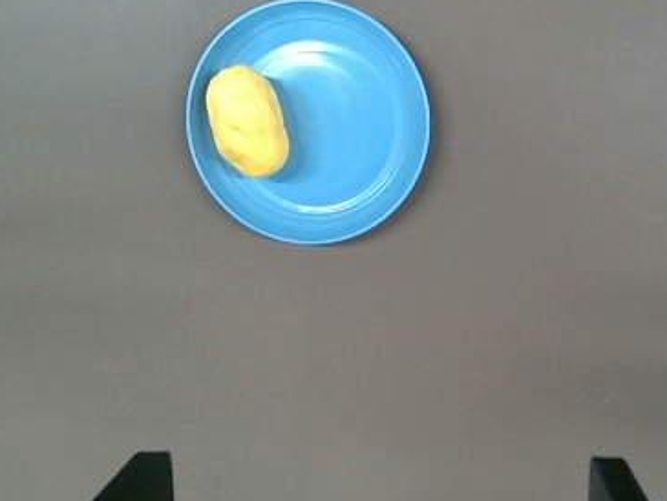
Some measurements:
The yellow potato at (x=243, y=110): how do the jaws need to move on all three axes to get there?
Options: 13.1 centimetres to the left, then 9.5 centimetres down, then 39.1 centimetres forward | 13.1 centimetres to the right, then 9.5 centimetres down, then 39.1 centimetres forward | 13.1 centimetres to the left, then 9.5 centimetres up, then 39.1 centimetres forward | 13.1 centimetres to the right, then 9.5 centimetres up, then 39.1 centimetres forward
13.1 centimetres to the left, then 9.5 centimetres up, then 39.1 centimetres forward
